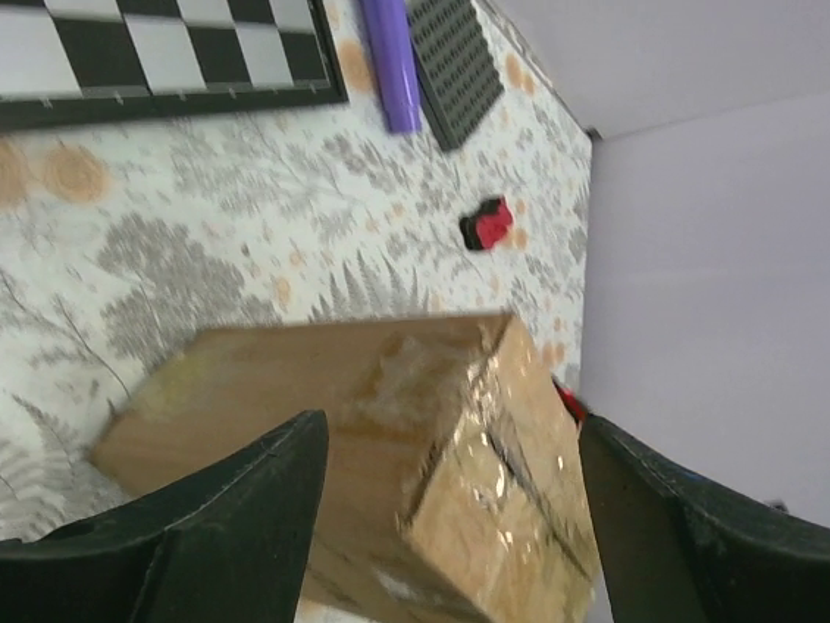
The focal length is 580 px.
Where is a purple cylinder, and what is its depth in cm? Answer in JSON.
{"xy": [397, 37], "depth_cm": 46.7}
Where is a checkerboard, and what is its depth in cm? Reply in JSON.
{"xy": [80, 59], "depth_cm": 28.0}
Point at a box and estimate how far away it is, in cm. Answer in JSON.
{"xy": [456, 535], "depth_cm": 20.4}
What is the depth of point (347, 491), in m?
0.20
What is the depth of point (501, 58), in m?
0.67
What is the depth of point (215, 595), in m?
0.08
